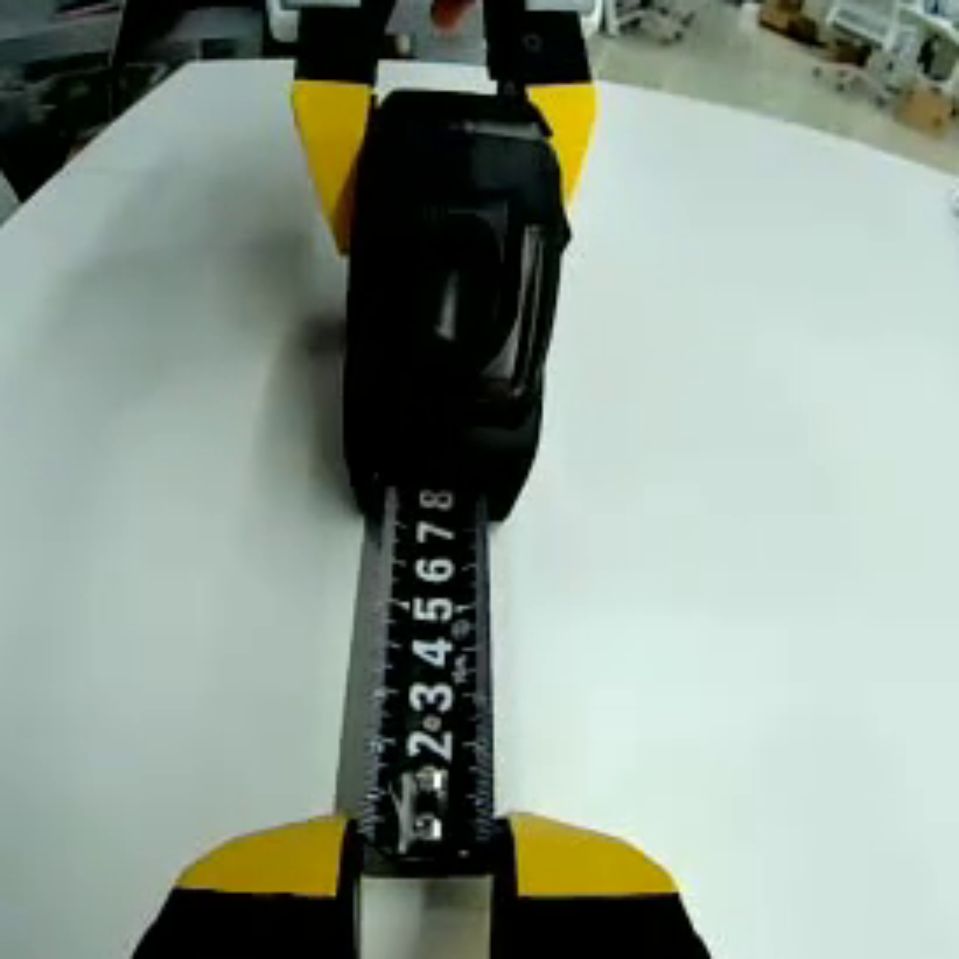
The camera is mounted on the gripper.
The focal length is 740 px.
gripper aperture needed for the tape measure? Say it as you would aloud.
Answer: Two centimetres.
